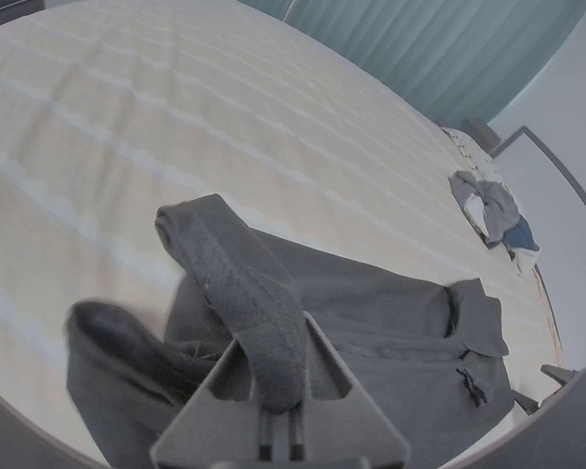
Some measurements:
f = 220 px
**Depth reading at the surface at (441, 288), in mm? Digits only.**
264

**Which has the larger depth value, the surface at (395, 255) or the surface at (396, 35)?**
surface at (396, 35)

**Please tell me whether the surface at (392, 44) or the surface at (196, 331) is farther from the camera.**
surface at (392, 44)

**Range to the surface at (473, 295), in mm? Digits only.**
269

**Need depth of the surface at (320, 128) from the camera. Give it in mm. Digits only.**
328

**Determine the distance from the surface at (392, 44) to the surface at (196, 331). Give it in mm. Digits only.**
1682

